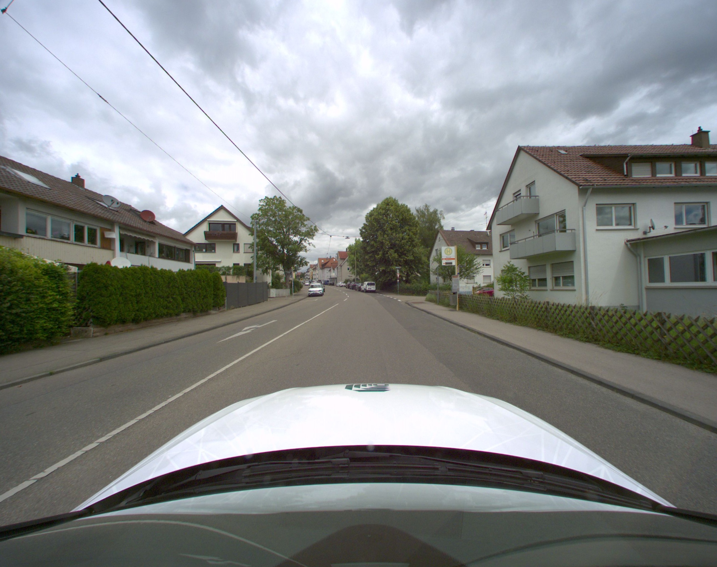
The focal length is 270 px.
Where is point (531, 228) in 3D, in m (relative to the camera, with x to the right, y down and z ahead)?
(11.23, -3.54, 17.97)

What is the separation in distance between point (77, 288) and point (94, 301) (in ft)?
2.33

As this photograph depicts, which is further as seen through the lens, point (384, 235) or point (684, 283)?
point (384, 235)

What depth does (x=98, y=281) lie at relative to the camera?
30.8 feet

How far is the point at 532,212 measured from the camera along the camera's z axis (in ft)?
56.1

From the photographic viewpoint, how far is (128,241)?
812 inches

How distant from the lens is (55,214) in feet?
46.3

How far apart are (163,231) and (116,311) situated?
1667 centimetres

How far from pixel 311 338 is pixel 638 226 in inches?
701

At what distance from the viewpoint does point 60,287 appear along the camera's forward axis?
26.6ft

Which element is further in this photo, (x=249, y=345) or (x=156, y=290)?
(x=156, y=290)

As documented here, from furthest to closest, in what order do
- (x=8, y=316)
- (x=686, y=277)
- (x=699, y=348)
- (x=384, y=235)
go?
(x=384, y=235), (x=686, y=277), (x=8, y=316), (x=699, y=348)

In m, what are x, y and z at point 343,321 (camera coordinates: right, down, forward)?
(-0.81, 1.56, 10.80)

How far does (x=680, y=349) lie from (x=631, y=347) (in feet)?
2.78

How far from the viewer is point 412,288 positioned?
4000 cm

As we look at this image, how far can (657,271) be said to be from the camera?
14.0 metres

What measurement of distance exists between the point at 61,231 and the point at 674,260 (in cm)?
3558

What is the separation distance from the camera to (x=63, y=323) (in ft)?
27.0

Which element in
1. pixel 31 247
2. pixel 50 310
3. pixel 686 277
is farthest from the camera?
pixel 686 277

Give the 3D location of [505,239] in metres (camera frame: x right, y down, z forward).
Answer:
(12.14, -3.55, 22.90)

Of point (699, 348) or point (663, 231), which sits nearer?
point (699, 348)

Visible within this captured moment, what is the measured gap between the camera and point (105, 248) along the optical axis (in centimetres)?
1700

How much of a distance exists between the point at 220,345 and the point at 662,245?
1952cm
